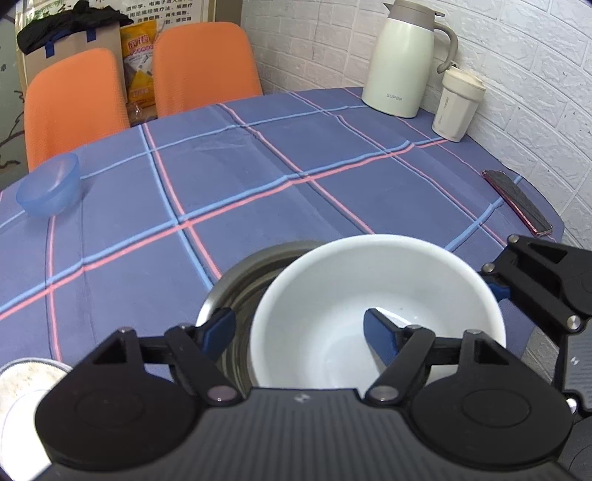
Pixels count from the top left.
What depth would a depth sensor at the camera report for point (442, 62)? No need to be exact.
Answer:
Point (442, 62) lies at roughly 454 mm from the camera.
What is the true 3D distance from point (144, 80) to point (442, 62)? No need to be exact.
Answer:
Measured in 3D, the distance from point (144, 80) to point (442, 62) is 1074 mm.
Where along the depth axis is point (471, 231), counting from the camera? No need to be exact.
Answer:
Along the camera's viewing axis, point (471, 231) is 291 mm out.
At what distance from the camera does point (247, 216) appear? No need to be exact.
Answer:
Looking through the camera, point (247, 216) is about 260 mm away.
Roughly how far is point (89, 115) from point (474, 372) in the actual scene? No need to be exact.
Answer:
The straight-line distance between point (89, 115) and point (474, 372) is 917 mm.
